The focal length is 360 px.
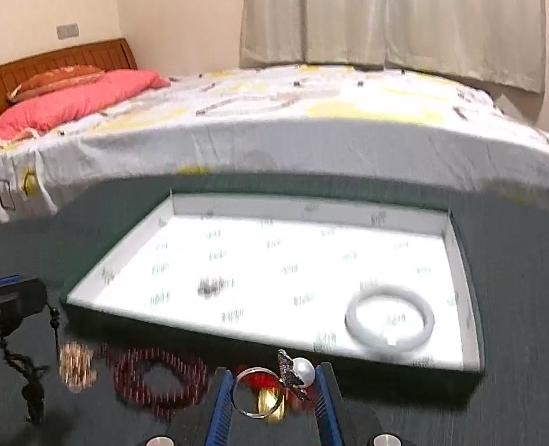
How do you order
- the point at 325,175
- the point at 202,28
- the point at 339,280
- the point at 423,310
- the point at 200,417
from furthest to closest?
the point at 202,28 > the point at 325,175 > the point at 339,280 > the point at 423,310 > the point at 200,417

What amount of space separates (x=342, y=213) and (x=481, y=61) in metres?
1.698

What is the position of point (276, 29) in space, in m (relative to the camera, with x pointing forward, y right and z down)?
(1.760, 0.010, -1.085)

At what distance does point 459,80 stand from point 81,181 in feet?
5.761

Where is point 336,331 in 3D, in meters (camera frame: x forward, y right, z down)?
(0.249, 0.046, 0.079)

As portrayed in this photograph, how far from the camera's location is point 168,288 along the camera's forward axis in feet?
1.019

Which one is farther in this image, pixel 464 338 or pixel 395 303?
pixel 395 303

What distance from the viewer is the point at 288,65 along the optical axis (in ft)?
6.103

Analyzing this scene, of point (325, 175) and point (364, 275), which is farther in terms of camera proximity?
point (325, 175)

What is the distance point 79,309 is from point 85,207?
0.342m

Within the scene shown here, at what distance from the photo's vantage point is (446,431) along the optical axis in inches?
6.57

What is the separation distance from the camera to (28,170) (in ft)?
2.689

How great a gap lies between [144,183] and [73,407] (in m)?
0.479

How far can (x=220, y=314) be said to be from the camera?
27.4 centimetres

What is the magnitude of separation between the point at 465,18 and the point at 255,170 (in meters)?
1.595

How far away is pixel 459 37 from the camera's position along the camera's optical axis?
145.0cm

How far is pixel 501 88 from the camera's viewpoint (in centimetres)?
154.2

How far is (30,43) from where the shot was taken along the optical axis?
1.400m

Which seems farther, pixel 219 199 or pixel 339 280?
pixel 219 199

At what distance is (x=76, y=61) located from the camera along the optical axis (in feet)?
5.492

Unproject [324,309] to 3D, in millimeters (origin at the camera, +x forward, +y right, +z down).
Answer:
(272, 39, 68)

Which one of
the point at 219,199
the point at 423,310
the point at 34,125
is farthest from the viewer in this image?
the point at 34,125
